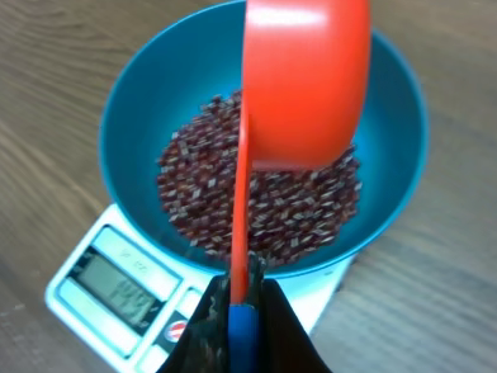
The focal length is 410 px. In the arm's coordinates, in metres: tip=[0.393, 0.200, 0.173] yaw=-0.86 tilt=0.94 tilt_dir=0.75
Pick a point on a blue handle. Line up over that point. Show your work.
Blue handle: pixel (242, 315)
Spot straight below the gripper: (254, 298)
Offset right in the image ≈ -0.001 m
Offset up in the image ≈ -0.006 m
Image right, in the arm's axes = (cos(yaw), sin(yaw)) = (cos(-0.86), sin(-0.86)) = (0.652, -0.758)
Image up, in the arm's axes = (-sin(yaw), cos(yaw)) = (0.758, 0.652)
Move = offset right * image right + offset up * image up = -0.001 * (0.652, -0.758) + (-0.006) * (0.758, 0.652) = (-0.005, -0.003) m
Target = tip + move = (0.393, 0.200) + (-0.005, -0.003) = (0.388, 0.197) m
Distance to move = sqrt((-0.005)^2 + (-0.003)^2) = 0.006 m
Lined up to begin with (within 0.02 m)? 0.006 < 0.02, so yes
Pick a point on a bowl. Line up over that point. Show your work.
Bowl: pixel (184, 69)
Spot straight below the gripper: (254, 298)
Offset right in the image ≈ -0.054 m
Offset up in the image ≈ 0.157 m
Image right, in the arm's axes = (cos(yaw), sin(yaw)) = (cos(-0.86), sin(-0.86)) = (0.652, -0.758)
Image up, in the arm's axes = (-sin(yaw), cos(yaw)) = (0.758, 0.652)
Move = offset right * image right + offset up * image up = -0.054 * (0.652, -0.758) + 0.157 * (0.758, 0.652) = (0.084, 0.143) m
Target = tip + move = (0.393, 0.200) + (0.084, 0.143) = (0.477, 0.343) m
Distance to move = sqrt(0.084^2 + 0.143^2) = 0.166 m
Lined up to begin with (within 0.02 m)? 0.166 >= 0.02, so no
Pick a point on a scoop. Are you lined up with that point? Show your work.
Scoop: pixel (307, 18)
Spot straight below the gripper: (254, 298)
Offset right in the image ≈ 0.013 m
Offset up in the image ≈ 0.053 m
Image right, in the arm's axes = (cos(yaw), sin(yaw)) = (cos(-0.86), sin(-0.86)) = (0.652, -0.758)
Image up, in the arm's axes = (-sin(yaw), cos(yaw)) = (0.758, 0.652)
Move = offset right * image right + offset up * image up = 0.013 * (0.652, -0.758) + 0.053 * (0.758, 0.652) = (0.049, 0.025) m
Target = tip + move = (0.393, 0.200) + (0.049, 0.025) = (0.442, 0.225) m
Distance to move = sqrt(0.049^2 + 0.025^2) = 0.055 m
Lined up (within 0.02 m)? 0.055 >= 0.02, so no
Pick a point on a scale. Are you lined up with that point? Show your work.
Scale: pixel (124, 291)
Spot straight below the gripper: (254, 298)
Offset right in the image ≈ -0.091 m
Offset up in the image ≈ 0.029 m
Image right, in the arm's axes = (cos(yaw), sin(yaw)) = (cos(-0.86), sin(-0.86)) = (0.652, -0.758)
Image up, in the arm's axes = (-sin(yaw), cos(yaw)) = (0.758, 0.652)
Move = offset right * image right + offset up * image up = -0.091 * (0.652, -0.758) + 0.029 * (0.758, 0.652) = (-0.037, 0.088) m
Target = tip + move = (0.393, 0.200) + (-0.037, 0.088) = (0.356, 0.288) m
Distance to move = sqrt((-0.037)^2 + 0.088^2) = 0.095 m
Lined up (within 0.02 m)? 0.095 >= 0.02, so no
